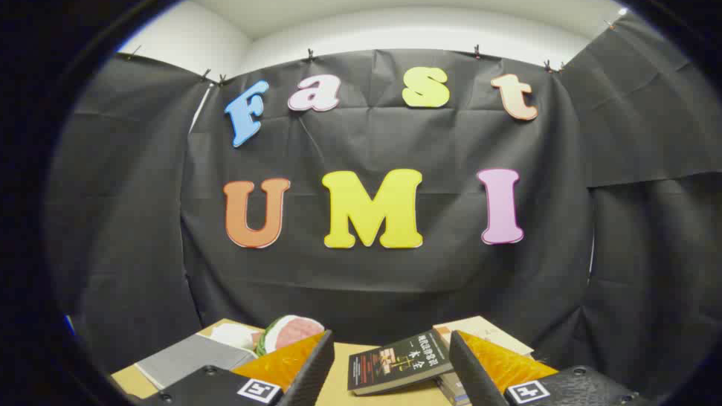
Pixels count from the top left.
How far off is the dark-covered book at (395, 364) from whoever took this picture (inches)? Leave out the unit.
17.0
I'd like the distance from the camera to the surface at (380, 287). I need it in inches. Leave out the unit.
31.1
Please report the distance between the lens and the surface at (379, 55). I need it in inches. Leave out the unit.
35.6
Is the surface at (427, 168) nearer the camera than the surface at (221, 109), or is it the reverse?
surface at (427, 168)
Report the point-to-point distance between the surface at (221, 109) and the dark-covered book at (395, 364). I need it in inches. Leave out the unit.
59.6
